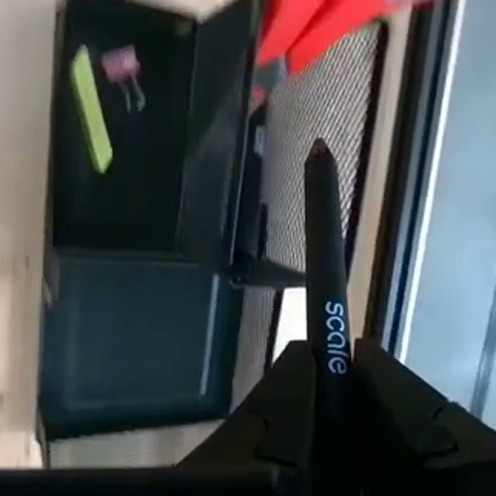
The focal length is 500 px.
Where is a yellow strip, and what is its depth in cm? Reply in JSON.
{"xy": [82, 76], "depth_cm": 21.7}
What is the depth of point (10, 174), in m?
0.222
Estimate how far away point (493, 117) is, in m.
1.556
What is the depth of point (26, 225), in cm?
23.0
